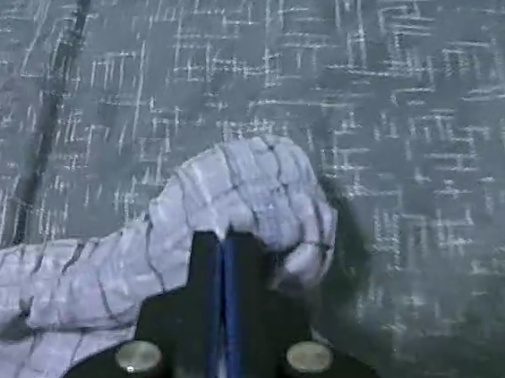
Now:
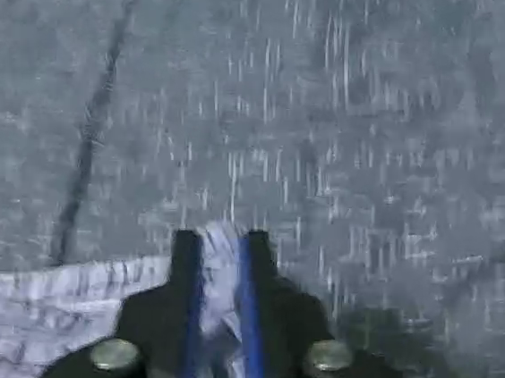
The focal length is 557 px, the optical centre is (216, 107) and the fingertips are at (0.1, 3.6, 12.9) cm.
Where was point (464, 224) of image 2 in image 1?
[503, 209]
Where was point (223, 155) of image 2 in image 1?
[217, 123]
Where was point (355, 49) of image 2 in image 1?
[370, 7]
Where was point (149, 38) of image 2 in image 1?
out of view
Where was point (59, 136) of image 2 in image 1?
[17, 96]
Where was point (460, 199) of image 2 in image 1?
[497, 180]
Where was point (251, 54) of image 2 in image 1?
[248, 8]
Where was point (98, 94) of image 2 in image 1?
[63, 49]
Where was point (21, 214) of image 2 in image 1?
out of view
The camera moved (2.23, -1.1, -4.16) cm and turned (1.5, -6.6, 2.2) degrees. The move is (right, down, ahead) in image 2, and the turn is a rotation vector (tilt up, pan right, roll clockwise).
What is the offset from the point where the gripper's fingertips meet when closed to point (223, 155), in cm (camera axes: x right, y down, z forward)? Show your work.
Same point in image 1: (217, 123)
Lens distortion: small
Without the rotation = (217, 123) rotated by (-1.5, 6.6, -2.2) degrees = (282, 136)
Disparity in x = 282 − 223 = 59 px
Pixels from centre = 282 − 216 = 66 px
Depth = (focal length × move right − pixels from centre × move ahead) / disparity = (557 × 2.23 − 66 × (-4.16)) / 59 = (1242.11 − (-274.56)) / 59 = 1516.67 / 59 = 25.7 cm
Right of the camera = (x − centre x) × depth / focal length = (223 − 216) × 25.7 / 557 = 0.3 cm
Down from the camera = (y − centre y) × depth / focal length = (155 − 107) × 25.7 / 557 = 2.2 cm
Offset = (right, down, depth) − fingertips = (0.3, 2.2, 25.7) − (0.1, 3.6, 12.9) = (0.2, -1.4, 12.8) cm
Between the fingers? no
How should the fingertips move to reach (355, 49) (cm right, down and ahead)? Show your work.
Same point in image 1: (370, 7)
Lens distortion: small
Without the rotation = (370, 7) rotated by (-1.5, 6.6, -2.2) degrees = (437, 11)
Disparity in x = 437 − 355 = 82 px
Pixels from centre = 437 − 216 = 221 px
Depth = (focal length × move right − pixels from centre × move ahead) / disparity = (557 × 2.23 − 221 × (-4.16)) / 82 = (1242.11 − (-919.36)) / 82 = 2161.47 / 82 = 26.4 cm
Right of the camera ≈ 6.8 cm
Down from the camera ≈ -2.8 cm
Offset = (right, down, depth) − fingertips = (6.8, -2.8, 26.4) − (0.1, 3.6, 12.9) = (6.7, -6.4, 13.5) cm
Between the fingers? no
